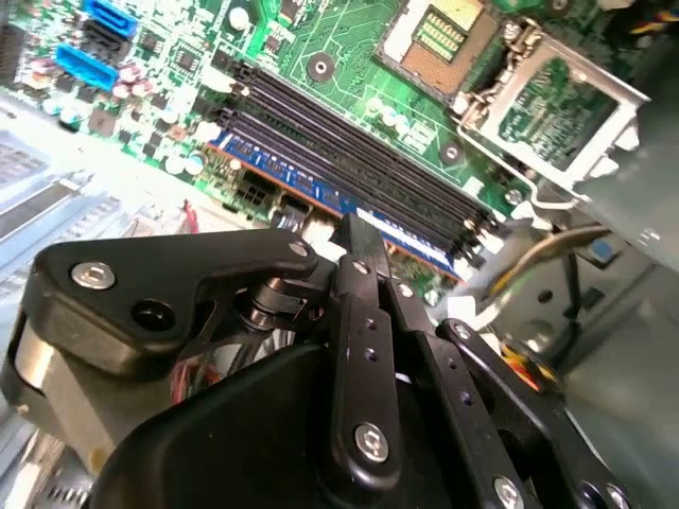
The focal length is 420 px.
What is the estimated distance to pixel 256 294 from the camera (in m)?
0.105

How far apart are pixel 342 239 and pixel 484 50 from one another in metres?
0.114

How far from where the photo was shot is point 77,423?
6.3 centimetres

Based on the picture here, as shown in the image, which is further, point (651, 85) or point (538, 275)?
point (538, 275)

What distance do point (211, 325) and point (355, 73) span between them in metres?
0.140

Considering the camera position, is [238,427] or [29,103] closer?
[238,427]

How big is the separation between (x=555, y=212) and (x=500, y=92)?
75 millimetres

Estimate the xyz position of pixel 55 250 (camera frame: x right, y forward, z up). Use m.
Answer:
(-0.047, 0.069, 0.000)

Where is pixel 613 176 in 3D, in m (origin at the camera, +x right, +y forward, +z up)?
(0.125, 0.189, 0.035)

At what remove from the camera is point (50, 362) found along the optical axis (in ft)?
0.216

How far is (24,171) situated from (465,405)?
0.658 ft

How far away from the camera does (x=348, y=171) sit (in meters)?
0.208

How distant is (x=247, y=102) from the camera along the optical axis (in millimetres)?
187

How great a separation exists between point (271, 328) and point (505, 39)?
16.6 centimetres

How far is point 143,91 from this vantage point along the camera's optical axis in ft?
0.601

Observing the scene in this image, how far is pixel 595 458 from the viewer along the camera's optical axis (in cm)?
8.9

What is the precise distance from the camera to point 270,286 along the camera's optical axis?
105 millimetres

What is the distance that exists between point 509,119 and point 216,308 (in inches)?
6.83

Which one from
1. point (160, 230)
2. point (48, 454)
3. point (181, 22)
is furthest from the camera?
point (160, 230)

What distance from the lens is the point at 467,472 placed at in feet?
0.219

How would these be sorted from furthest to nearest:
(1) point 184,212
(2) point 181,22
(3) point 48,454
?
(1) point 184,212, (2) point 181,22, (3) point 48,454

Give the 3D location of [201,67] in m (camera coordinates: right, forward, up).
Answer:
(-0.061, 0.184, 0.082)

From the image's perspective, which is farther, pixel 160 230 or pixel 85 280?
pixel 160 230
